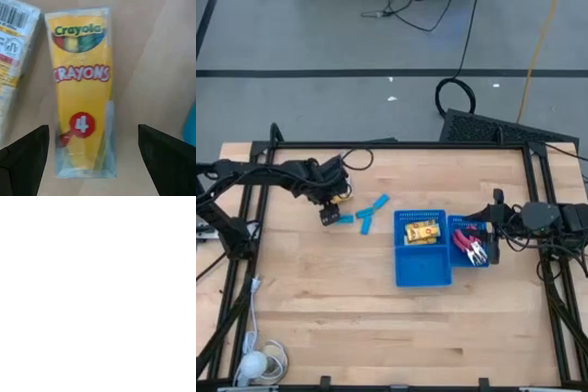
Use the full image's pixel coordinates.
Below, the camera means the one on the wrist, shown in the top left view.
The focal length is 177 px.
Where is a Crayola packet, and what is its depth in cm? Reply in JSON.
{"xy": [81, 92], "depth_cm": 8.7}
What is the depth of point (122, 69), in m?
0.10
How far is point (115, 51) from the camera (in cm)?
10.2
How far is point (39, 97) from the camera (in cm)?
11.1
